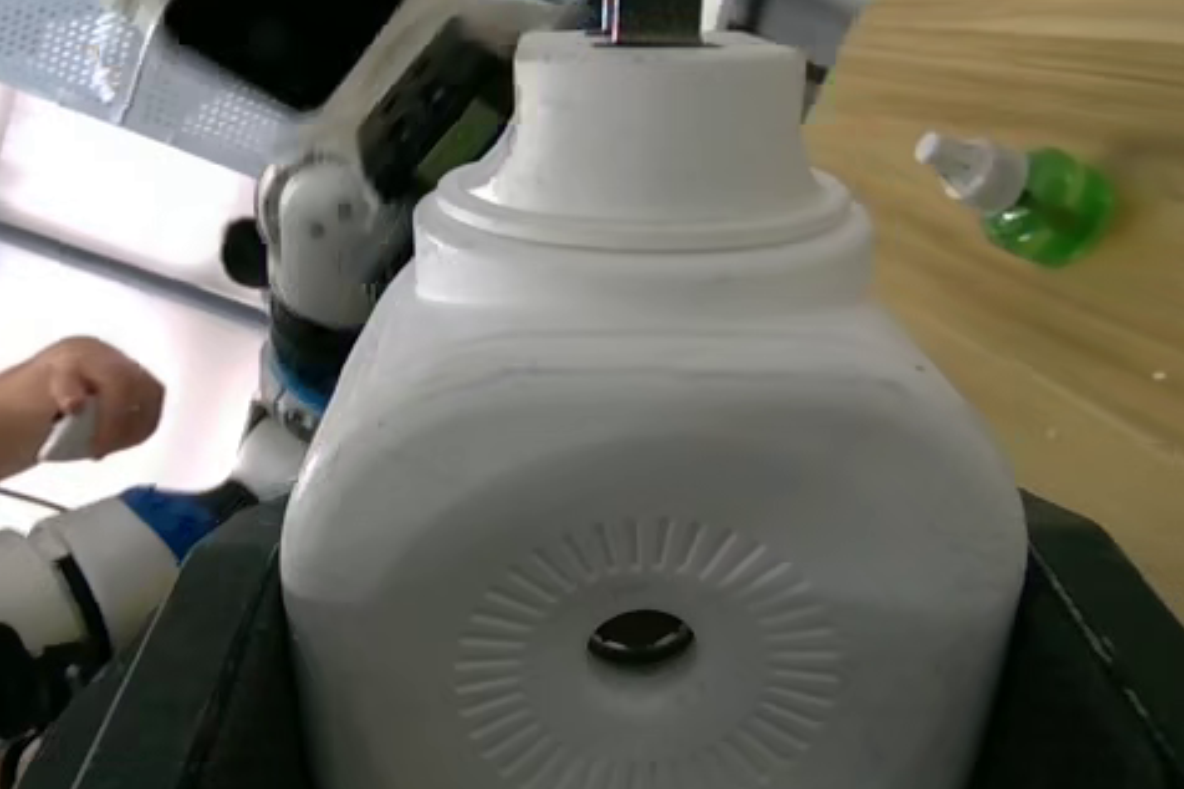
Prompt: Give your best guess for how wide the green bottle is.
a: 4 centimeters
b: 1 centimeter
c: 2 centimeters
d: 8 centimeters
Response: a

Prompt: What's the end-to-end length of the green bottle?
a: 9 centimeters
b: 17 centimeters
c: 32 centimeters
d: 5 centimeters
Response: a

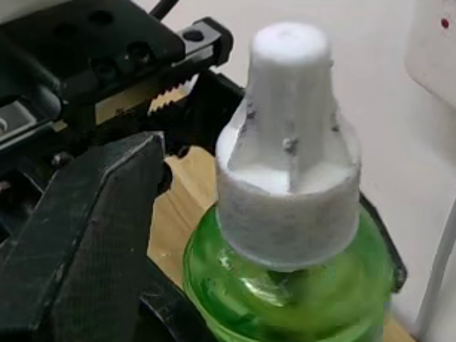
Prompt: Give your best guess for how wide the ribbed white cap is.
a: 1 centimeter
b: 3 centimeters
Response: b

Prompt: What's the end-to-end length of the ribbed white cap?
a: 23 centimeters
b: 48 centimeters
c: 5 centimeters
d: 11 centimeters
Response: c

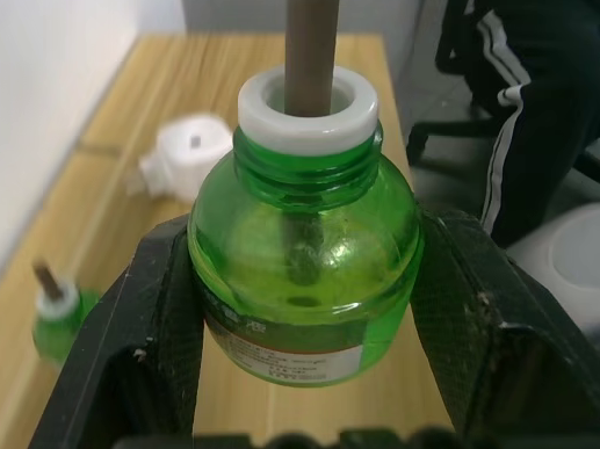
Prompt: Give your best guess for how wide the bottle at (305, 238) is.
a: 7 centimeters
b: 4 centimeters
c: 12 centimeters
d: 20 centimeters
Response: b

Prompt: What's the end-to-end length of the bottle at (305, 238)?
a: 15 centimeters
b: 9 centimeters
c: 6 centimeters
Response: c

